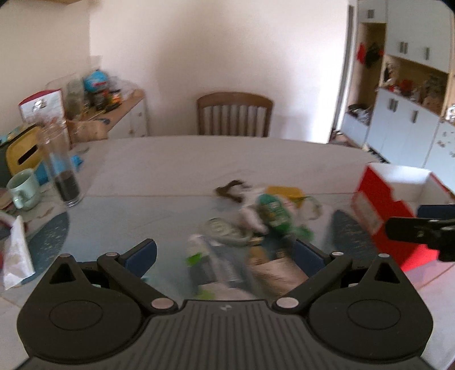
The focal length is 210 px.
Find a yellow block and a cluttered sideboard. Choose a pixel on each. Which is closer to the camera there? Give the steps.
Yellow block: at (294, 194), depth ≈ 40.8 cm
Cluttered sideboard: at (400, 113), depth ≈ 166.8 cm
Comparison: 40.8 < 166.8
Closer to the camera: yellow block
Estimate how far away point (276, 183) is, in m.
0.493
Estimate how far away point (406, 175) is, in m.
0.397
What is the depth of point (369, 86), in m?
2.363
